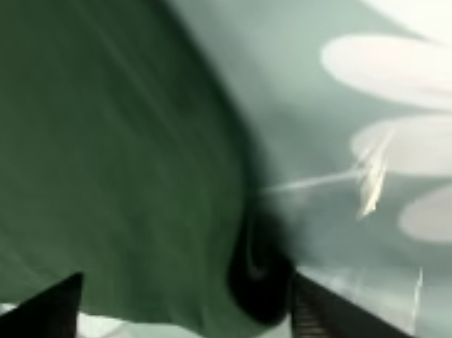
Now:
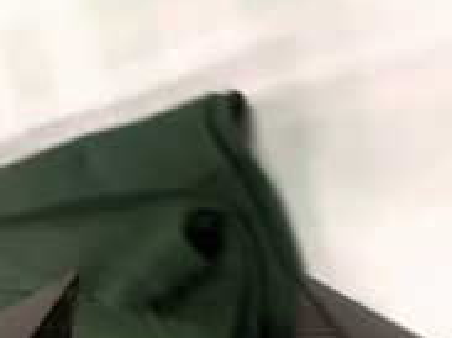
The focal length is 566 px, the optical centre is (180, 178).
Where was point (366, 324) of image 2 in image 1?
on the gripper
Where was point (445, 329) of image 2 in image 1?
out of view
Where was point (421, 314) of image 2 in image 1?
out of view
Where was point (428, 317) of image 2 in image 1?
out of view
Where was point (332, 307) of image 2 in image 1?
on the gripper
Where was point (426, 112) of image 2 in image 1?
out of view
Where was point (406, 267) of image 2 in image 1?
out of view
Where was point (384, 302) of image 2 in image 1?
out of view
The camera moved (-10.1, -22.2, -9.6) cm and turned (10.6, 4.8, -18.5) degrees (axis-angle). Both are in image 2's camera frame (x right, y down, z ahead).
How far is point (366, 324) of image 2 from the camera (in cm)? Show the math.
Same point in image 1: it moves with the camera, so can't triangulate
Depth: about 14.9 cm
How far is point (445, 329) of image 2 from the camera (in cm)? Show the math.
Same point in image 1: out of view, so can't triangulate
Depth: about 18.4 cm
